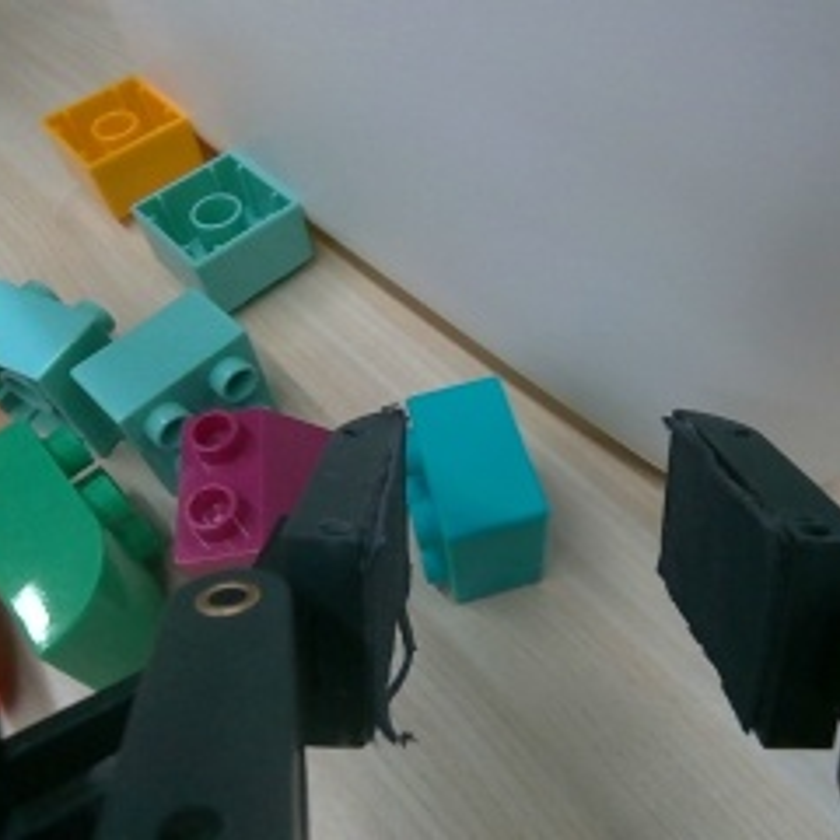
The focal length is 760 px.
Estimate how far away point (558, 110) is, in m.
0.117
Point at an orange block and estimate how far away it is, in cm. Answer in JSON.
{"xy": [124, 138], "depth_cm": 21.3}
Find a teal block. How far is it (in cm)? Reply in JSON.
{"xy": [474, 495], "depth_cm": 13.3}
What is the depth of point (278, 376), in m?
0.189
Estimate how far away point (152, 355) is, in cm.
15.4
